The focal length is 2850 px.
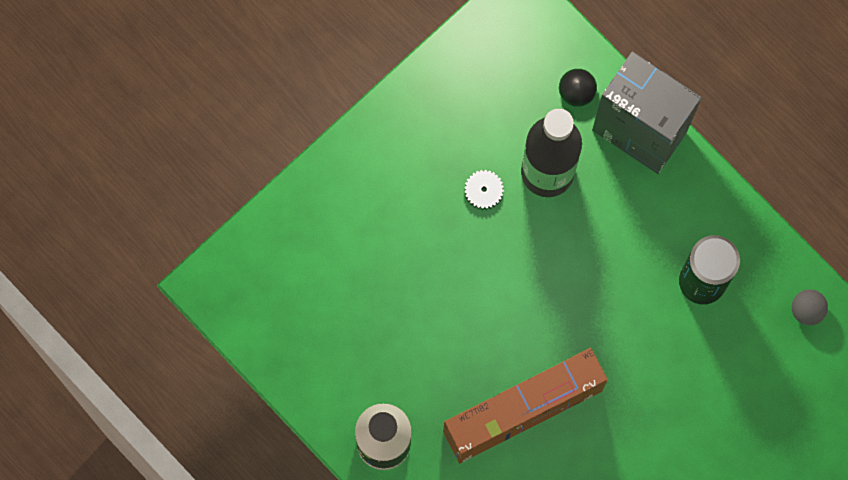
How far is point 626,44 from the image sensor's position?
12.565ft

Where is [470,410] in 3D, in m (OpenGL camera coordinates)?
(0.049, -0.181, -3.032)

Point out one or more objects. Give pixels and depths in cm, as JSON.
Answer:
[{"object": "box", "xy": [645, 112], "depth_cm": 301.8}, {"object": "gear", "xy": [480, 184], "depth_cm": 315.9}]

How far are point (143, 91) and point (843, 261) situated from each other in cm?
95.8

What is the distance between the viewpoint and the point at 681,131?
10.067 ft

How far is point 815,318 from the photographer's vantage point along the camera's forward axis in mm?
3113

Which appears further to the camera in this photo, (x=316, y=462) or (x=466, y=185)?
(x=316, y=462)

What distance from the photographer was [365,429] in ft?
9.84

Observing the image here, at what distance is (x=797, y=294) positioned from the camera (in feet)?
10.26

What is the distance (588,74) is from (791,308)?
342 mm

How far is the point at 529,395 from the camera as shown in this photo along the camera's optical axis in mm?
3035

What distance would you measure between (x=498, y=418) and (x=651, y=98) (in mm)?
376

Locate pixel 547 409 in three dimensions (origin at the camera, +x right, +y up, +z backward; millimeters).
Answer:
(131, -180, -3033)

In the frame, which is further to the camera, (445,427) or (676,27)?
(676,27)

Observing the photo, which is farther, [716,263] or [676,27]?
[676,27]

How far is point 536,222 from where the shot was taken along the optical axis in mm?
3165

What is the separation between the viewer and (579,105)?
3.17 meters

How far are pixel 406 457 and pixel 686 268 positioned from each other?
14.50 inches
